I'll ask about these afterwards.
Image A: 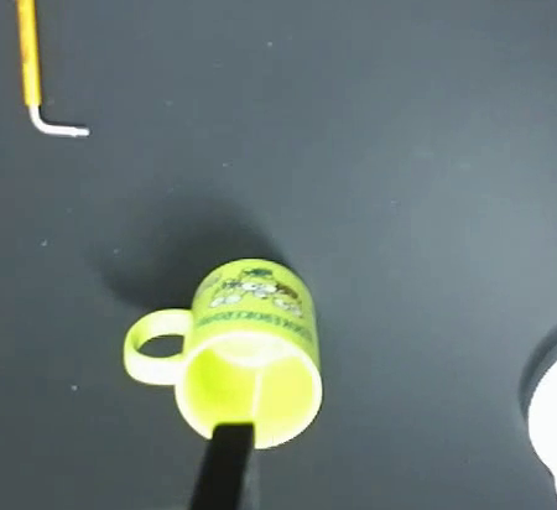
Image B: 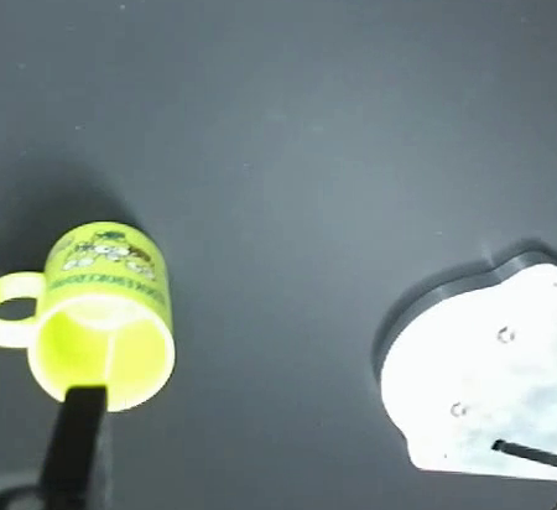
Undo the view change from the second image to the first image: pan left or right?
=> right
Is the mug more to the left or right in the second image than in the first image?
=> left
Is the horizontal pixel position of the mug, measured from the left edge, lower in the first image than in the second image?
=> no
